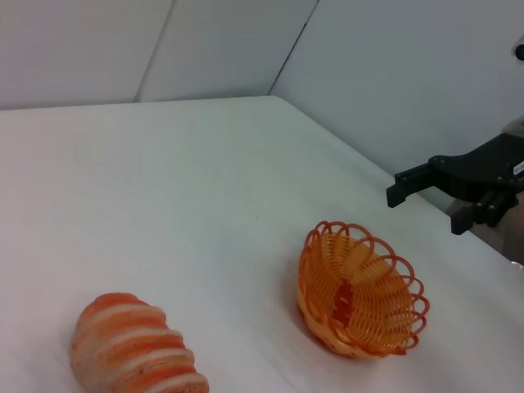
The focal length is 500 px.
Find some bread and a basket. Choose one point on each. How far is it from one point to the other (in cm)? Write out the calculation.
Bread: pixel (135, 347), depth ~ 27.7 cm
Basket: pixel (385, 295), depth ~ 49.2 cm
Difference across the image ~ 19.4 cm
Depth difference = 49.2 - 27.7 = 21.5 cm
Total distance = sqrt(difference across the image**2 + depth difference**2) = sqrt(19.4**2 + 21.5**2) = 29.0 cm
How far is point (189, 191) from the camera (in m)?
0.514
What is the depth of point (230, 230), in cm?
49.5
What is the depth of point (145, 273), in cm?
38.5
